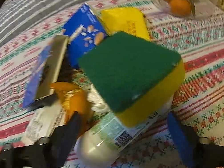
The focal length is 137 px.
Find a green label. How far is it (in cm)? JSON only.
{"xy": [102, 142], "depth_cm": 9.7}
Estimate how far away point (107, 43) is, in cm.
13.0
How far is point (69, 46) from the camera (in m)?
0.165
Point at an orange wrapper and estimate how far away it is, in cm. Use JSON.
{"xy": [71, 98], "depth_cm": 12.8}
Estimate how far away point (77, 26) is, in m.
0.170
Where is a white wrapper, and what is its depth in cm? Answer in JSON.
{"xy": [45, 122], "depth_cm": 12.6}
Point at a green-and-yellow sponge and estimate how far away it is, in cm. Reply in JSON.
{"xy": [131, 71], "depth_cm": 9.1}
